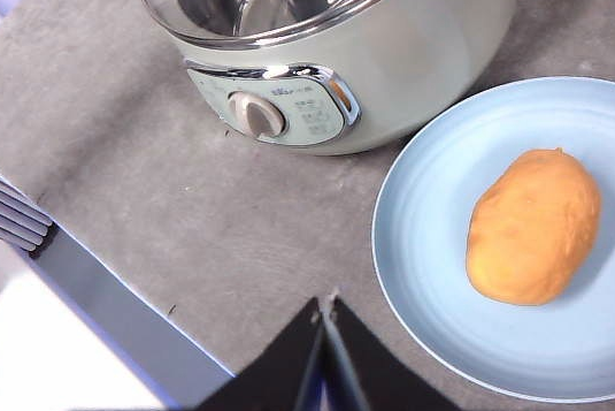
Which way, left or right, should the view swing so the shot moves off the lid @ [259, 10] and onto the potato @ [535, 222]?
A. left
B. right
B
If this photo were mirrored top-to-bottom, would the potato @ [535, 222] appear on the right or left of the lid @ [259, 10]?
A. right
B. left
A
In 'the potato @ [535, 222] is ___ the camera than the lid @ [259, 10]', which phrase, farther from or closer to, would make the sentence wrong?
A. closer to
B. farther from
B
